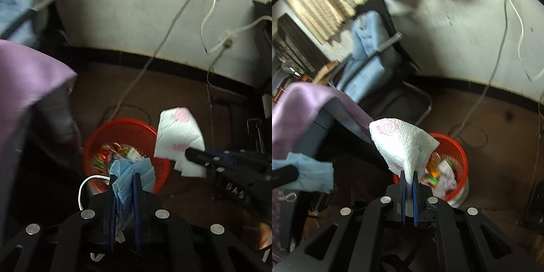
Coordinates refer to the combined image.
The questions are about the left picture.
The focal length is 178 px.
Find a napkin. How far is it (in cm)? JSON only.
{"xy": [179, 132], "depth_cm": 20.3}
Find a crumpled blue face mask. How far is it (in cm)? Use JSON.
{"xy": [124, 186], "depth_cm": 10.8}
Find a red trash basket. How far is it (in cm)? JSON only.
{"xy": [125, 129], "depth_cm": 49.0}
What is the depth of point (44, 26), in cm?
46.5
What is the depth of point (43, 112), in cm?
21.2
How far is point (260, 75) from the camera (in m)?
0.878
